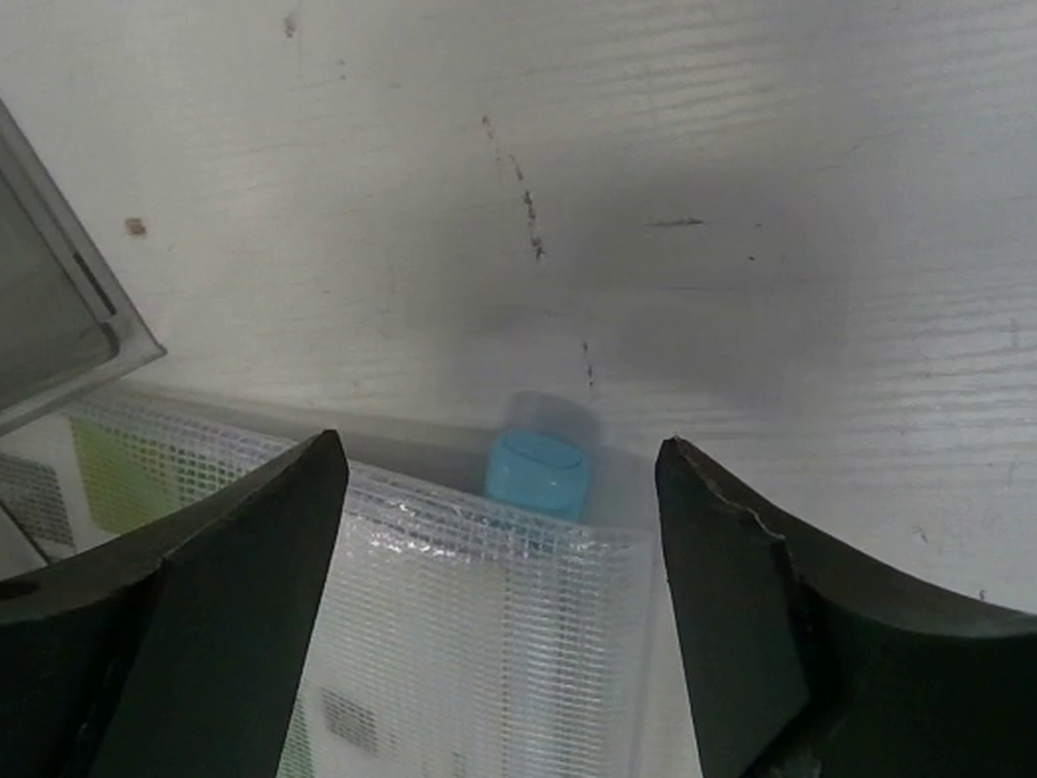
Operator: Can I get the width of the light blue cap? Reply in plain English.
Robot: Best guess: 23 mm.
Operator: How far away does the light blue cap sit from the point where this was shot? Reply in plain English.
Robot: It's 175 mm away.
